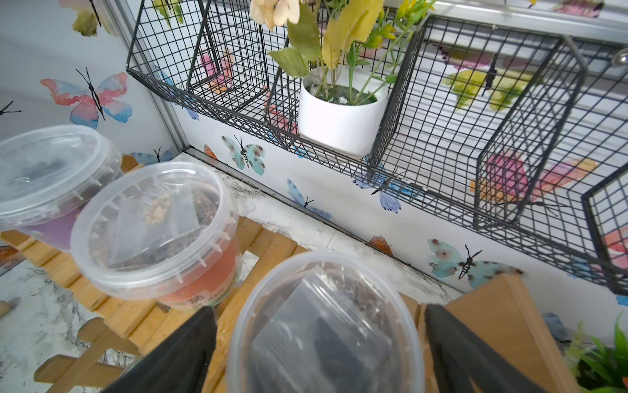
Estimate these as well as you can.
- planar fingertip move to the placed cup at (155, 242): left 7.3 cm, up 2.6 cm
- TCP to the placed cup at (155, 242) along tool axis: 1.7 cm
